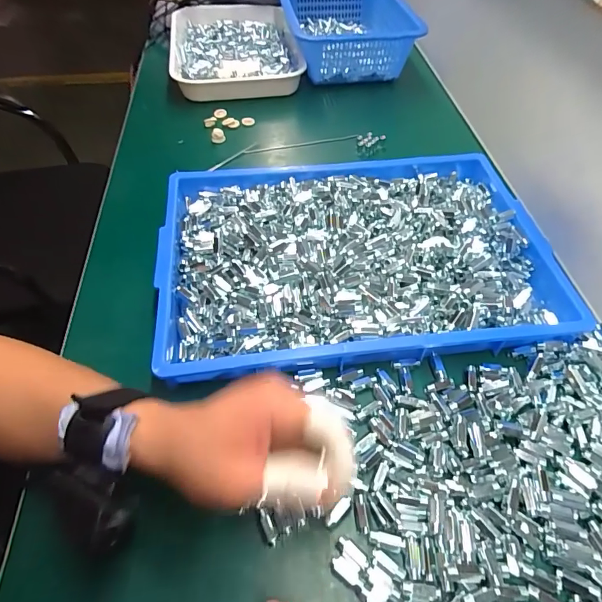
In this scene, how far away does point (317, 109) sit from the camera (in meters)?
0.786

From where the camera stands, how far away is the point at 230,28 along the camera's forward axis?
2.935 ft

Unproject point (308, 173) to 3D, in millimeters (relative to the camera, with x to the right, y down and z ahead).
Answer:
(10, -167, 550)

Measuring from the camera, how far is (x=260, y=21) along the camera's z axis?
36.35 inches

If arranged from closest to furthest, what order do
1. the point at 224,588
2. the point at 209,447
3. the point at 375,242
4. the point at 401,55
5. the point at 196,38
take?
1. the point at 209,447
2. the point at 224,588
3. the point at 375,242
4. the point at 401,55
5. the point at 196,38

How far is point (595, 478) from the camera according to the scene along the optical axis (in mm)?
349

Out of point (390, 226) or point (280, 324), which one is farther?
point (390, 226)

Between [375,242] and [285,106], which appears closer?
[375,242]

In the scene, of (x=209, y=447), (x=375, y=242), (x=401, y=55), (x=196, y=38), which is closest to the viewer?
(x=209, y=447)

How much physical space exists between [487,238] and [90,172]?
3.539 feet

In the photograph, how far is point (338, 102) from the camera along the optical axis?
789mm

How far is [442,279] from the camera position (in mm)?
462

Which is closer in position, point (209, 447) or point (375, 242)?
point (209, 447)

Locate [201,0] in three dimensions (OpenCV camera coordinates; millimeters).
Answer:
(-218, -658, 917)

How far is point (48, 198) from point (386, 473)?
3.965 feet

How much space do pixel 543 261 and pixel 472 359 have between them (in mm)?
151

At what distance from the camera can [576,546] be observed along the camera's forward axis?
0.321 meters

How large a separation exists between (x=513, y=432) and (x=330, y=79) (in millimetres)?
662

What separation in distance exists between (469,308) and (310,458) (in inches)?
9.60

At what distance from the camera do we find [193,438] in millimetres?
265

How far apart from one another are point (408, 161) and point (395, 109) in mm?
298

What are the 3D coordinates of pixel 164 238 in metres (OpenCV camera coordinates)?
(-0.154, -0.070, 0.476)

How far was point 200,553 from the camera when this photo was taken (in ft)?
1.099
